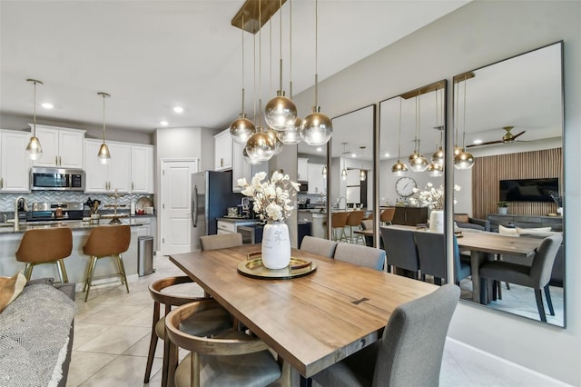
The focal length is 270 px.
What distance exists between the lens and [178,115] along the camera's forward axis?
5.07 metres

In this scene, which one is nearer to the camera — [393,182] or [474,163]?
[474,163]

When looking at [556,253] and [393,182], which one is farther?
[393,182]

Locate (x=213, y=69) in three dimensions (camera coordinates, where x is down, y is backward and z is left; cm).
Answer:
(-150, -328, 93)

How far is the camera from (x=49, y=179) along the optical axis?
16.4 ft

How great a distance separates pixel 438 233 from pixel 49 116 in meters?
6.67

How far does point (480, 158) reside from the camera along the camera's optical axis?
2168 millimetres

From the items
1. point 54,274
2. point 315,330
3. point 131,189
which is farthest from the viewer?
point 131,189

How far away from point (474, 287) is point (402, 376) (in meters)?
1.50

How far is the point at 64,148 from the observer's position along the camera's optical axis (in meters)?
5.11

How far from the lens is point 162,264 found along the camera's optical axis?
16.5ft

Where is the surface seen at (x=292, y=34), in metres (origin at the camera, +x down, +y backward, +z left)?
(-1.51, -2.57, -0.02)

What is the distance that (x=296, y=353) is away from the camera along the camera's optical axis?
0.86m

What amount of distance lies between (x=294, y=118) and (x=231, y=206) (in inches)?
148

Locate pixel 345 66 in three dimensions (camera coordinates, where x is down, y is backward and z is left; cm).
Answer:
(-148, -317, -64)

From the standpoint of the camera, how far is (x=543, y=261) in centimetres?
176

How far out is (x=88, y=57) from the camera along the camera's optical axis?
299 centimetres

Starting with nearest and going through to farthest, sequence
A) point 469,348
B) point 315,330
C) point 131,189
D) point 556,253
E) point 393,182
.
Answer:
point 315,330
point 556,253
point 469,348
point 393,182
point 131,189

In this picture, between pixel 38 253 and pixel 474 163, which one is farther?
pixel 38 253

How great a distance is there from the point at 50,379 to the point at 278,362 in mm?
930

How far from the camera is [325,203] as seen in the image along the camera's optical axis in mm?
3654

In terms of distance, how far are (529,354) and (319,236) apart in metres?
2.33

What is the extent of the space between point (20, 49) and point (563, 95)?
471 cm
